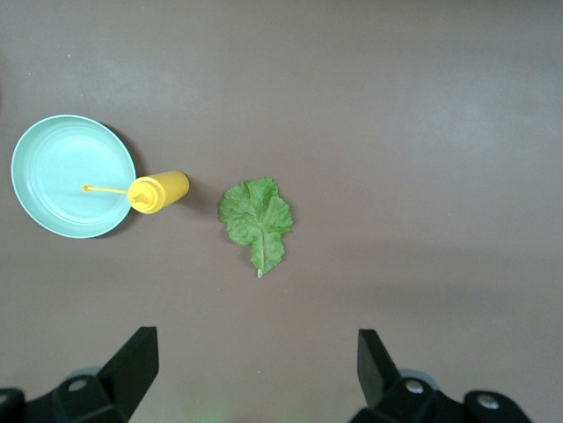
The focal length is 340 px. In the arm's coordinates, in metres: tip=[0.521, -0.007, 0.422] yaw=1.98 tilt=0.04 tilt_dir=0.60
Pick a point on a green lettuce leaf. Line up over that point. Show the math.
Green lettuce leaf: at (255, 215)
Going straight down, the gripper lands at: (273, 211)
Gap right in the picture: about -0.030 m
Gap up in the picture: about -0.007 m
Picture right, in the arm's axes = (cos(yaw), sin(yaw)) = (cos(1.98), sin(1.98)) = (-0.398, 0.917)
Picture up, in the arm's axes = (-sin(yaw), cos(yaw)) = (-0.917, -0.398)
Move = gap right * picture right + gap up * picture up = -0.030 * (-0.398, 0.917) + (-0.007) * (-0.917, -0.398) = (0.018, -0.025) m
Goal = tip + move = (0.521, -0.007) + (0.018, -0.025) = (0.539, -0.032) m
Distance to move = sqrt(0.018^2 + (-0.025)^2) = 0.031 m
Lined up to begin with (within 0.02 m)? 0.031 >= 0.02, so no
